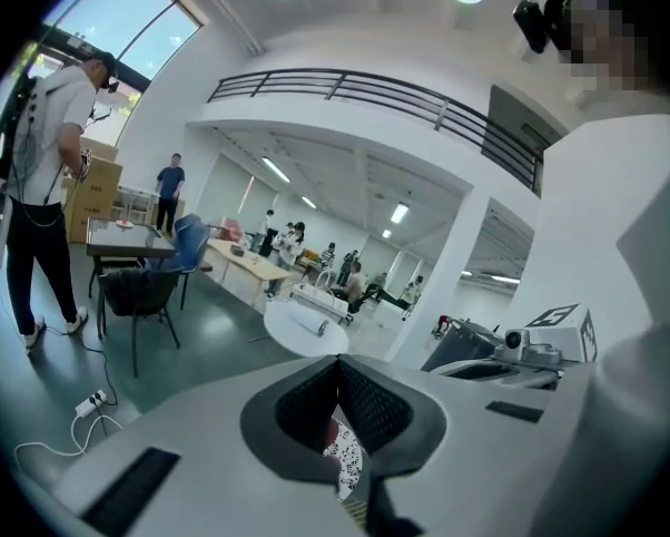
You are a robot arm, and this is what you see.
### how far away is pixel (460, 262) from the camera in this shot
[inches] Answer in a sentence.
In this image, the depth of pixel (460, 262) is roughly 58.2 inches.

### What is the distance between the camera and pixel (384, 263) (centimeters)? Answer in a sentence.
Seen from the camera, pixel (384, 263) lies at a depth of 531.0 centimeters.

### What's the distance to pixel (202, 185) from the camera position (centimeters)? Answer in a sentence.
The depth of pixel (202, 185) is 345.3 centimeters.

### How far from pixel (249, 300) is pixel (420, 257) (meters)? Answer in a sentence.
Taking depth into account, pixel (420, 257) and pixel (249, 300) are 4.968 meters apart.

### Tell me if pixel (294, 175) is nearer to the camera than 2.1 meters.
no

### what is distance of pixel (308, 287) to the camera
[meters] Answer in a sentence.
Measured from the camera, pixel (308, 287) is 2.096 meters away.

